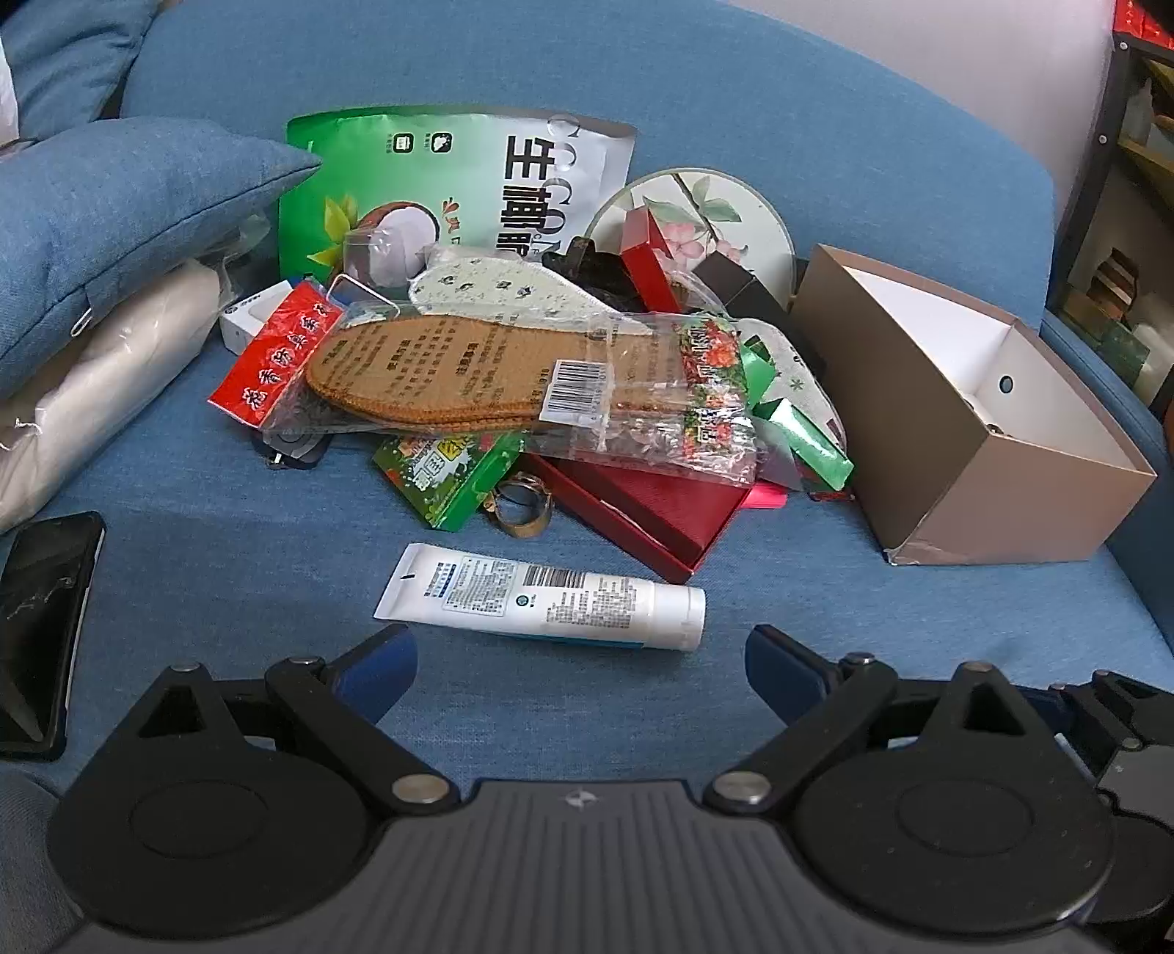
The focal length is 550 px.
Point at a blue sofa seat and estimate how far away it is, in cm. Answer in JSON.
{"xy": [243, 544], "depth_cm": 23.5}
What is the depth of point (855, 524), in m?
0.338
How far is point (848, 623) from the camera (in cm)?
27.2
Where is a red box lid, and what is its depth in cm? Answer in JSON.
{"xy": [646, 507], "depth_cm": 24.8}
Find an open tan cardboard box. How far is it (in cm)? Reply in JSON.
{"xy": [976, 470], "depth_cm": 25.4}
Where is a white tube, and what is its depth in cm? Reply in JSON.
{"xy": [544, 599], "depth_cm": 22.9}
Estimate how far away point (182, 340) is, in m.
0.273
